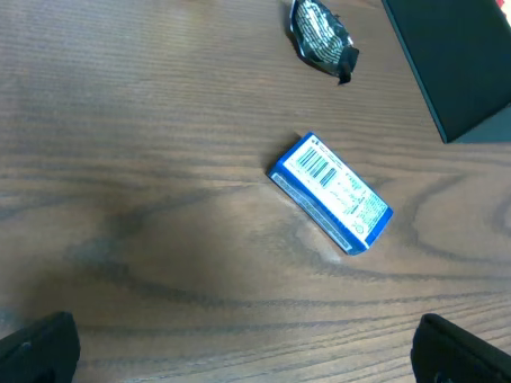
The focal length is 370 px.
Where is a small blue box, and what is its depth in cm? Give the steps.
Pixel: (346, 207)
Edges: (288, 151), (376, 237)
Size in the image = sqrt((376 - 288)**2 + (237 - 151)**2) = 123 px
Actual size ~ 7.5 cm
Distance from the camera = focal length * actual size / size in the image = 370 * 7.5 / 123 = 22.6 cm
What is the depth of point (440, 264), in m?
0.260
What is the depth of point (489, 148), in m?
0.327
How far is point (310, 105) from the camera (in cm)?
27.7
